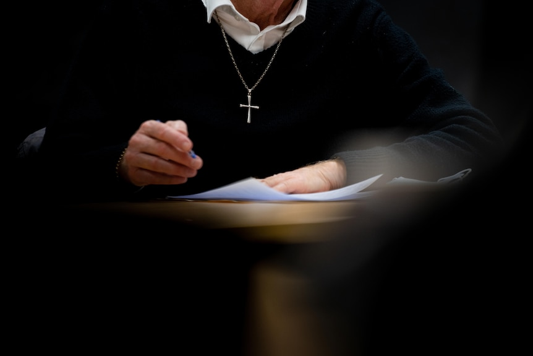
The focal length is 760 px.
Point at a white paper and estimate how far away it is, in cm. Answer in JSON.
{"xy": [272, 195], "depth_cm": 91.9}
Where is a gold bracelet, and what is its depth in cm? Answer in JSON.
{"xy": [119, 163], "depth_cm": 112.4}
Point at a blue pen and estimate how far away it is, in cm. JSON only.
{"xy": [190, 151], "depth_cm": 97.6}
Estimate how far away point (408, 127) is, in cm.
143.2
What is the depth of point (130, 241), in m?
0.805
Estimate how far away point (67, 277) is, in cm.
80.3
